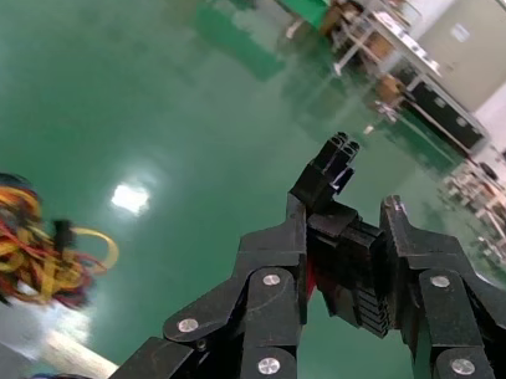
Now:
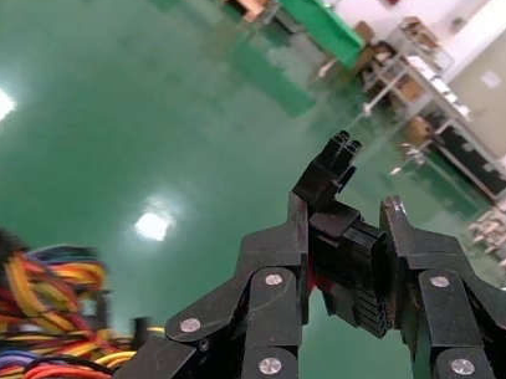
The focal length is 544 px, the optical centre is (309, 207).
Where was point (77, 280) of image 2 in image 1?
[6, 203]
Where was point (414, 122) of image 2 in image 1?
[385, 80]
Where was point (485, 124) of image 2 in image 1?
[456, 79]
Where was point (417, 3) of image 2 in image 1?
out of view
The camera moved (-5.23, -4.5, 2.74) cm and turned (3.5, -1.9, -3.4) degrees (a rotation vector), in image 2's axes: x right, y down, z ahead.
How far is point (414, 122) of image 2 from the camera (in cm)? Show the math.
In image 1: (385, 80)
Lens distortion: small
With the camera's turn undone = (385, 80) rotated by (-3.5, 1.9, 3.4) degrees = (409, 119)
Disparity in x = 409 - 414 = -5 px, too small to triangulate
Depth by eye ≈ 721.2 cm
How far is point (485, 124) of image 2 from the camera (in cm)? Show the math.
In image 1: (456, 79)
Lens distortion: small
With the camera's turn undone = (456, 79) rotated by (-3.5, 1.9, 3.4) degrees = (480, 122)
Disparity in x = 480 - 485 = -5 px, too small to triangulate
Depth by eye ≈ 778.6 cm
